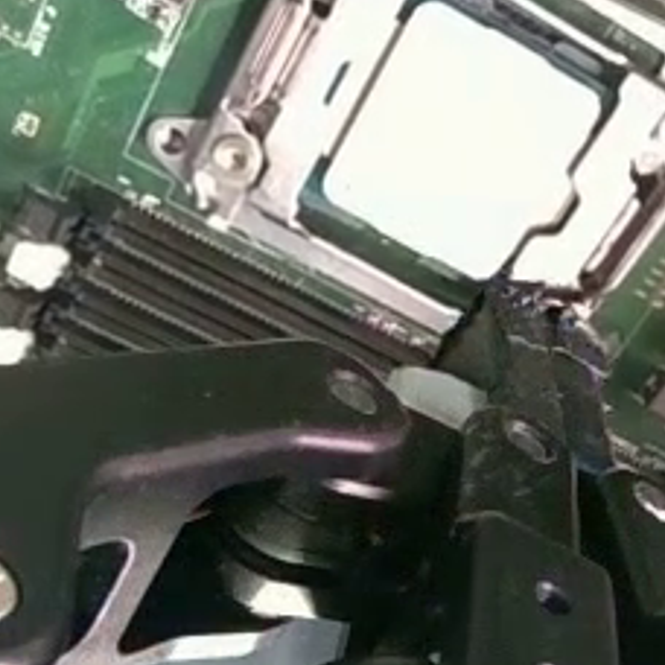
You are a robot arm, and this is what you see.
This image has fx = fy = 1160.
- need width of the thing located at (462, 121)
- 4.1 cm
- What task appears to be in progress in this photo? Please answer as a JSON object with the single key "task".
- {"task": "working on the processor socket of a circuit board with a gripper"}
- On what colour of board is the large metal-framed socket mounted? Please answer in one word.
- Green
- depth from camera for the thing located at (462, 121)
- 21.1 cm
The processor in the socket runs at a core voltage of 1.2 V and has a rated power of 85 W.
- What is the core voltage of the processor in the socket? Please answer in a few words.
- 1.2 V
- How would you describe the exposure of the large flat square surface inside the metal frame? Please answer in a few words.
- Overexposed, nearly pure white
